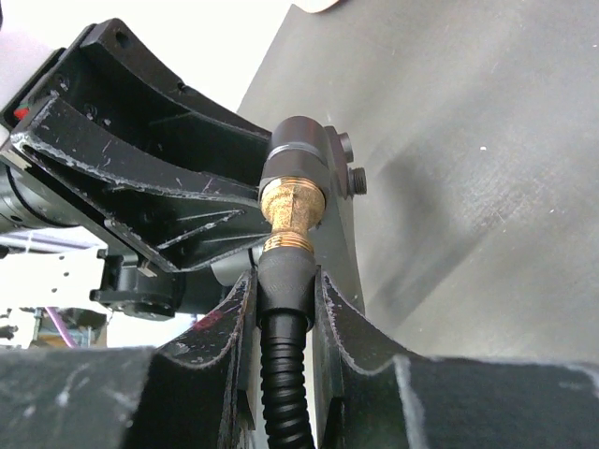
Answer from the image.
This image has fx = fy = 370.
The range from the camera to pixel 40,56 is fifty-one centimetres.
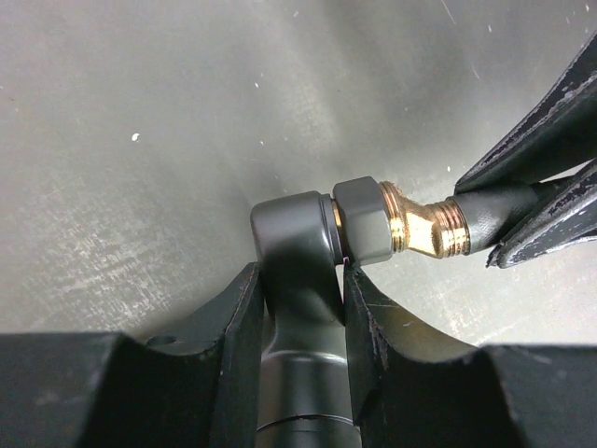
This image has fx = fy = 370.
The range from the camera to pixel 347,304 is twelve centimetres.
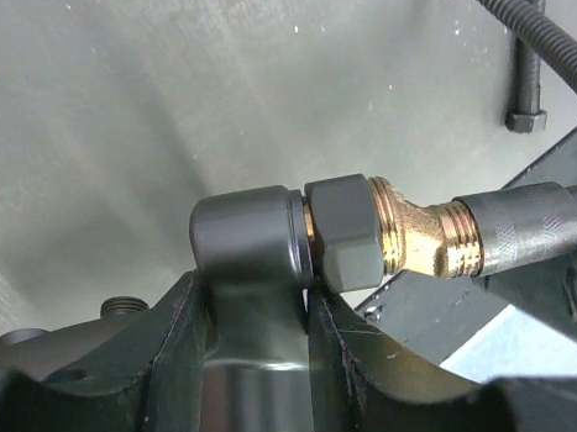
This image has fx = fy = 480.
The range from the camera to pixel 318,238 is eleven centimetres.
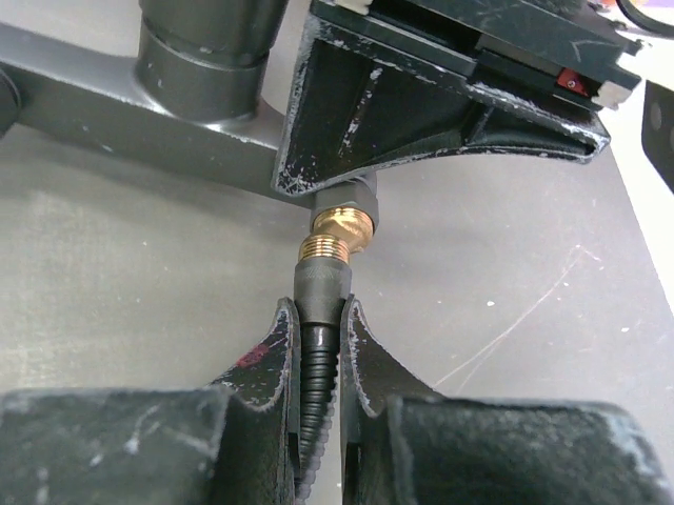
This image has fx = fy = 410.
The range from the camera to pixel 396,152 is sixteen centimetres.
